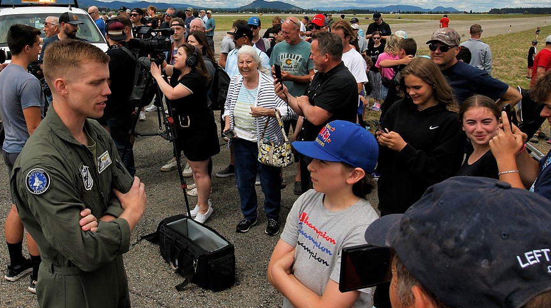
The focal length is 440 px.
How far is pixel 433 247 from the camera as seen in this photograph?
0.90 metres

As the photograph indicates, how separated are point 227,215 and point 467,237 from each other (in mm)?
4694

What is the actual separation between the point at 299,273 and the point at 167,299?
2085 mm

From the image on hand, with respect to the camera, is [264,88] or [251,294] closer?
[251,294]

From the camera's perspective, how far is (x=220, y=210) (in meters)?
5.52

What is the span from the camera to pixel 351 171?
2133 mm

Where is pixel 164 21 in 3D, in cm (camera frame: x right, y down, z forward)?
(-312, -371, 1256)

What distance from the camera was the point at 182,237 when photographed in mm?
4173

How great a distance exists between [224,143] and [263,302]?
4774 mm

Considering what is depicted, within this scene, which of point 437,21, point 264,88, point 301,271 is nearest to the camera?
point 301,271

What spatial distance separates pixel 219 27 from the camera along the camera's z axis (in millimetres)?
49172

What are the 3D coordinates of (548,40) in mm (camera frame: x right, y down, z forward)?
(6804, -2819, 11224)

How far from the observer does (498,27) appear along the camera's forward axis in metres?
60.4

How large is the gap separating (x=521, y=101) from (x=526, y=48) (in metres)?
28.7

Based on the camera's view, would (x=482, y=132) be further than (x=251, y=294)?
No

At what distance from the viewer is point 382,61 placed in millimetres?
5278

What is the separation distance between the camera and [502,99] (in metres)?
4.20

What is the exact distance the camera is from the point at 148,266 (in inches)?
169

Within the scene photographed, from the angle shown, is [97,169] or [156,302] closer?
[97,169]

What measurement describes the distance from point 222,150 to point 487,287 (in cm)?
718

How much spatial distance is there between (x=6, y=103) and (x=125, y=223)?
104 inches

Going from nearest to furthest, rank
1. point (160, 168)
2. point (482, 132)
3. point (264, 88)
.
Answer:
point (482, 132), point (264, 88), point (160, 168)

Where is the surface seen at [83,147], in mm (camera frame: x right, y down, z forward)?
(-914, -30, 2099)
